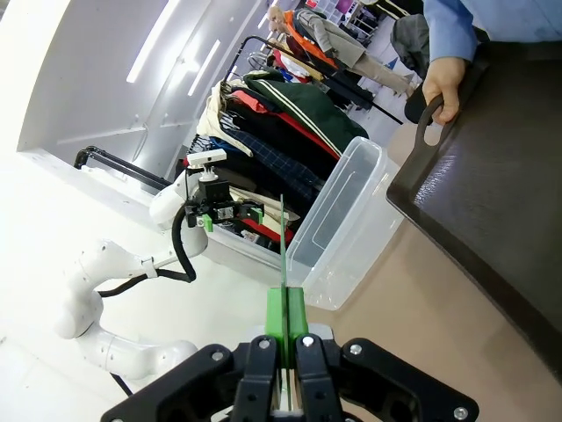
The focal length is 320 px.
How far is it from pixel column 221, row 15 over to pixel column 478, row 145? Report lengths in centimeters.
My estimate is 502.9 cm.
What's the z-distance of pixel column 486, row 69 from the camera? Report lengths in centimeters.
About 38.1 cm from the camera.
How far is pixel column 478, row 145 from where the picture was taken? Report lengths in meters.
I'd estimate 0.363 m.
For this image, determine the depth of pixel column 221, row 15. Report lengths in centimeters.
Depth: 417.5 cm.
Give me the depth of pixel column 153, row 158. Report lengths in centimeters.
Pixel column 153, row 158 sits about 481.6 cm away.
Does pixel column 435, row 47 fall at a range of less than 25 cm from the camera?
no
